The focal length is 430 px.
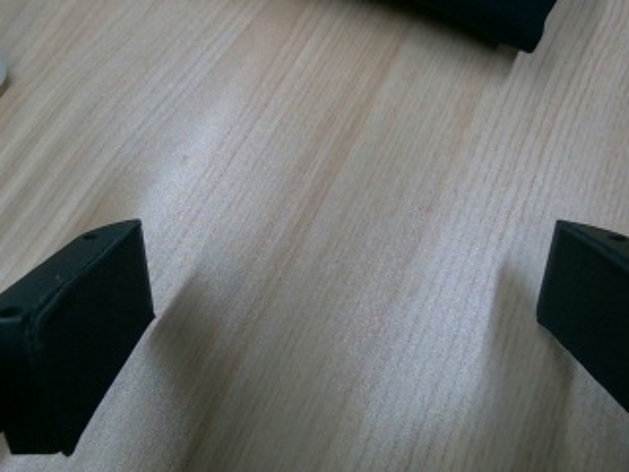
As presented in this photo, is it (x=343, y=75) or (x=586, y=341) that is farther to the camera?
(x=343, y=75)

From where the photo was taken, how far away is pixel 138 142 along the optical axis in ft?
0.39

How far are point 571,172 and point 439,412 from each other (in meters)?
0.07

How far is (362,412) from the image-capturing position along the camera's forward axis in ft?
0.31

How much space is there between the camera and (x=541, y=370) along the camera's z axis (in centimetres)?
9.6

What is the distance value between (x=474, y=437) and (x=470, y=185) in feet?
0.20

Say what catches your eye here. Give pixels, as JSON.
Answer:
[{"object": "folded black cloth", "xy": [482, 16]}]

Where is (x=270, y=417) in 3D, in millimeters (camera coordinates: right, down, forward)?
(-10, 40, 94)

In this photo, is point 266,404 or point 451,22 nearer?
point 266,404

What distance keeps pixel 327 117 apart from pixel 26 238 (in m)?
0.09

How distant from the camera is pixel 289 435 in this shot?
9.3 cm

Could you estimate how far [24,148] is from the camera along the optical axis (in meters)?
0.12

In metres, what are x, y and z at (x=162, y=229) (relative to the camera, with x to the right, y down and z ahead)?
(-0.039, -0.002, 0.110)

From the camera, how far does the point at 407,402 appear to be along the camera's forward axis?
3.72 inches

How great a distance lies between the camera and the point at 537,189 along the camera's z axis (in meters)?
0.11

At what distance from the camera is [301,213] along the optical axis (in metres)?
0.11

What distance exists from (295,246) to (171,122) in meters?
0.05

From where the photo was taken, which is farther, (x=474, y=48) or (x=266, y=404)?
(x=474, y=48)
